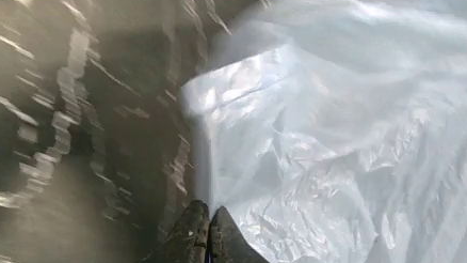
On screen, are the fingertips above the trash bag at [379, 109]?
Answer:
no
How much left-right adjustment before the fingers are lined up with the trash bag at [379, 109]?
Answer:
right 3 inches
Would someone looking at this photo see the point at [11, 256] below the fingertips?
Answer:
yes
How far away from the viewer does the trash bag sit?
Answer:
9 inches
